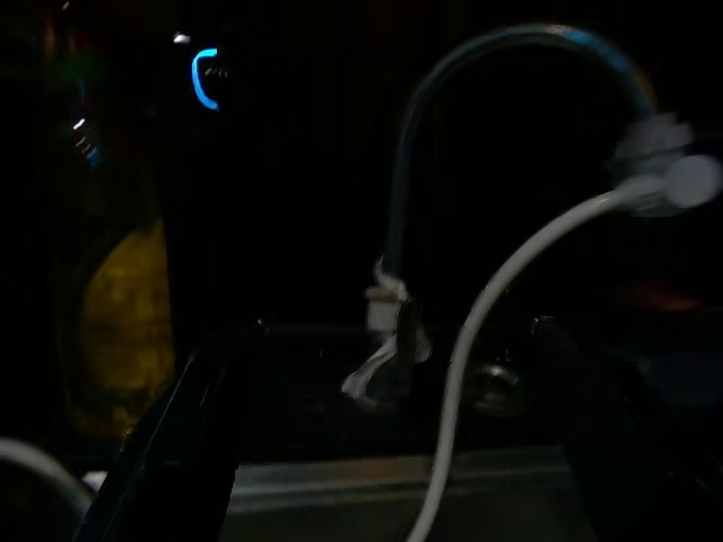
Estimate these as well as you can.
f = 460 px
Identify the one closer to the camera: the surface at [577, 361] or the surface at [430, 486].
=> surface at [577, 361]
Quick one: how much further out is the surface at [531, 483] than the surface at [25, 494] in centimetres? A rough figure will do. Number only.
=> 6
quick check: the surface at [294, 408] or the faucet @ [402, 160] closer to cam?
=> faucet @ [402, 160]
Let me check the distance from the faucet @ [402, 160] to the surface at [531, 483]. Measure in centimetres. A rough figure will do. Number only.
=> 27
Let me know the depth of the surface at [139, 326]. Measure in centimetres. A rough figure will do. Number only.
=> 33
